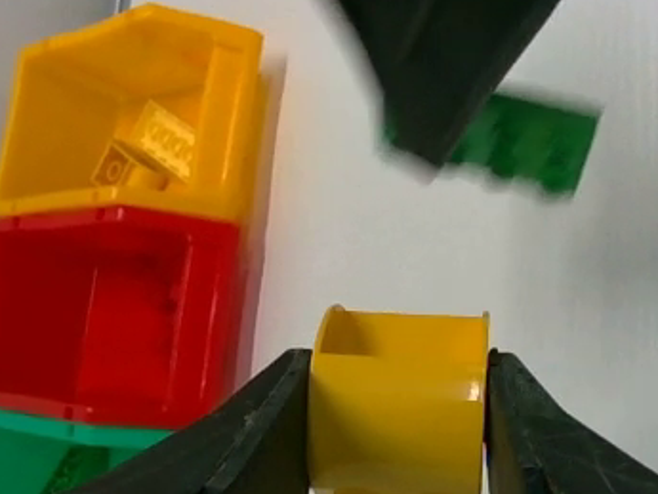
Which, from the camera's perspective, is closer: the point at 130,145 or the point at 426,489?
the point at 426,489

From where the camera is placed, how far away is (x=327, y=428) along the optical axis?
13.1cm

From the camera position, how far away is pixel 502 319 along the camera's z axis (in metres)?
0.352

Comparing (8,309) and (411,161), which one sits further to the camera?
(8,309)

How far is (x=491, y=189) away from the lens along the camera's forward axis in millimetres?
371

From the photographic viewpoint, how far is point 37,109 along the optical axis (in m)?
0.543

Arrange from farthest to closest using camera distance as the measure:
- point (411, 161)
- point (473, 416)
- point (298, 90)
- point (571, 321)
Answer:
point (298, 90)
point (571, 321)
point (411, 161)
point (473, 416)

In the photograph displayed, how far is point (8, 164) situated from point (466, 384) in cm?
47.0

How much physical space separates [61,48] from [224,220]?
0.571ft

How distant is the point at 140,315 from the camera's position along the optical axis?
52.5 cm

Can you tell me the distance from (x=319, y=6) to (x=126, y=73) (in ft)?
0.483

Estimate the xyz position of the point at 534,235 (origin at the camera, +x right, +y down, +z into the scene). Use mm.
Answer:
(99, -6, 350)

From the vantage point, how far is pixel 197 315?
437 mm

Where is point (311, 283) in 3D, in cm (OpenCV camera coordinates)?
(-0.9, 2.1, 43.7)

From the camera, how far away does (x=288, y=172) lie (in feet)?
1.531

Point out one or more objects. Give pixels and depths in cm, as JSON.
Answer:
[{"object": "green lego", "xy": [521, 140], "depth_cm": 21.0}, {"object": "yellow bin", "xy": [126, 115], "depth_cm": 58.4}, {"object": "yellow rounded lego", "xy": [397, 420], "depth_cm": 12.7}]

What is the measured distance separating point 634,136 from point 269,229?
0.227 meters

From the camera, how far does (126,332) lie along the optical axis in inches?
20.91
